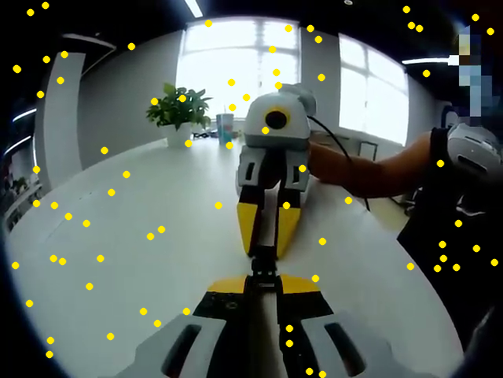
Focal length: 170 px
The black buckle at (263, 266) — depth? 13.4 centimeters
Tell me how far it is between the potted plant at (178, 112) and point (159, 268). 79.8 centimeters
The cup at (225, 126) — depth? 74.4 centimeters
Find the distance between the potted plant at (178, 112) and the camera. 67.6 centimeters
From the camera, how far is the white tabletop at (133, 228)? 17.3 centimeters
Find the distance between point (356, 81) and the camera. 174.2 centimeters
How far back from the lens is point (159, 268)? 12.7 centimeters
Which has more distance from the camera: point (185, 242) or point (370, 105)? point (370, 105)
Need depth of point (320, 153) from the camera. 29.6 centimeters
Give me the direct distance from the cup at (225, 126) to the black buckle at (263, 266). 75.2 centimeters
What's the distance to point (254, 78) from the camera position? 184.5 centimeters
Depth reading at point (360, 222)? 20.7 centimeters
